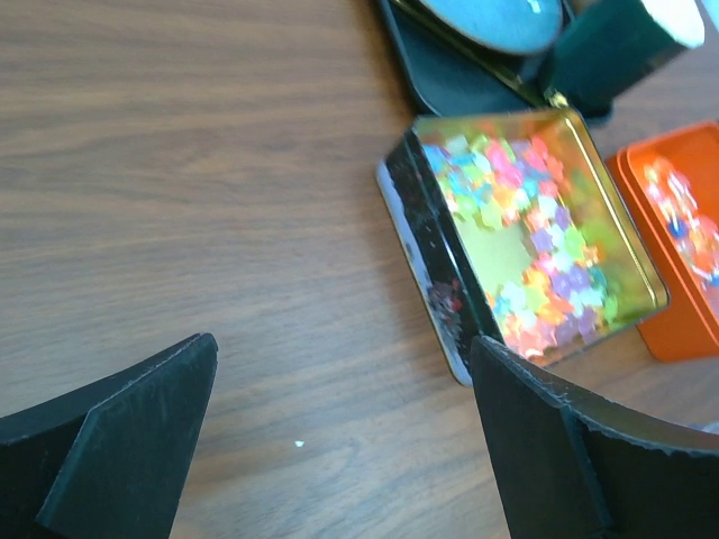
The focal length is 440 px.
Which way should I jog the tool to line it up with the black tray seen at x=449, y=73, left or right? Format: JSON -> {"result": "right"}
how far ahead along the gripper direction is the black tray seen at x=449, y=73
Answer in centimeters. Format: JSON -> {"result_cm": 30.3}
